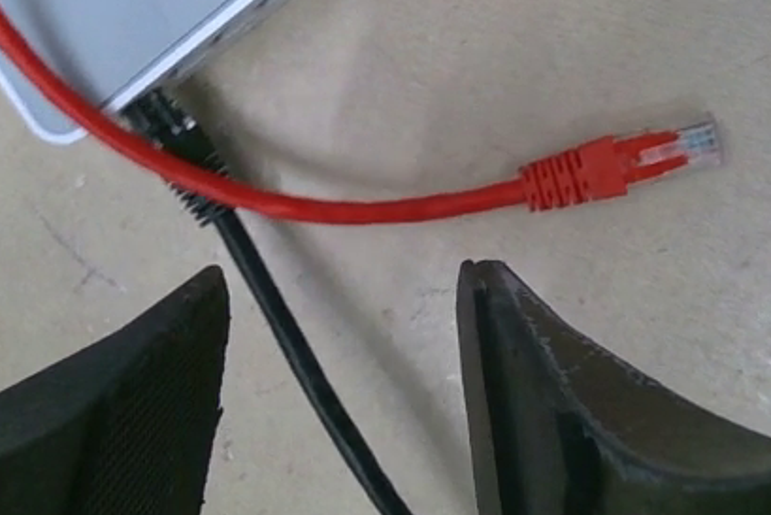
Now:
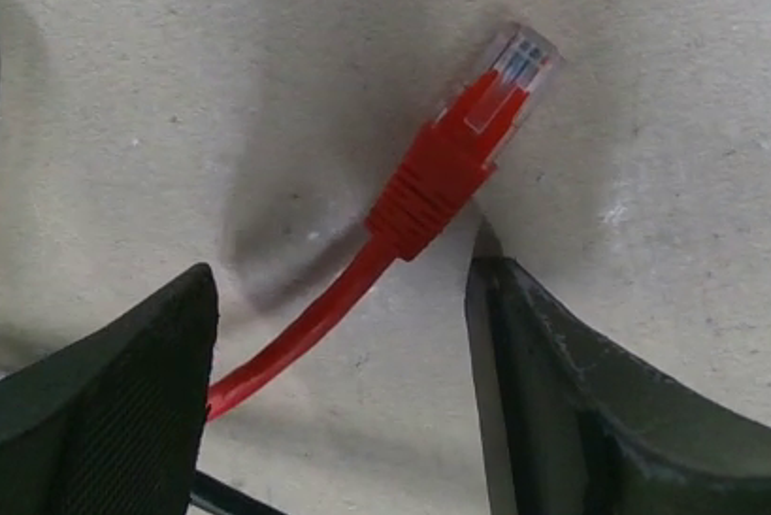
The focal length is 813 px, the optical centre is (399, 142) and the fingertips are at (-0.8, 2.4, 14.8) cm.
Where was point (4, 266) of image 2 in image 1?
[253, 48]
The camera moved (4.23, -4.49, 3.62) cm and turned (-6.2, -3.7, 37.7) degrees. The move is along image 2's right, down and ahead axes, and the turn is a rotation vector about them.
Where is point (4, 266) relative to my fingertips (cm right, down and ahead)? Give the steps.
Same point in image 1: (253, 48)
Lens distortion: small
With the camera's turn undone = (253, 48) rotated by (6.2, 3.7, -37.7) degrees = (247, 59)
Shift in x = 247 − 4 = 243 px
Pixels from centre = 247 − 399 = -152 px
Depth = (focal length × move right − pixels from centre × move ahead) ÷ shift = (813 × 4.23 − (-152) × 3.62) ÷ 243 = (3438.99 − (-550.24)) ÷ 243 = 3989.23 ÷ 243 = 16.4 cm
Right of the camera = (x − centre x) × depth ÷ focal length = (4 − 399) × 16.4 ÷ 813 = -8.0 cm
Down from the camera = (y − centre y) × depth ÷ focal length = (266 − 142) × 16.4 ÷ 813 = 2.5 cm
Offset = (right, down, depth) − fingertips = (-8.0, 2.5, 16.4) − (-0.8, 2.4, 14.8) = (-7.2, 0.1, 1.6) cm
Would closing now pinch that exact spot? no
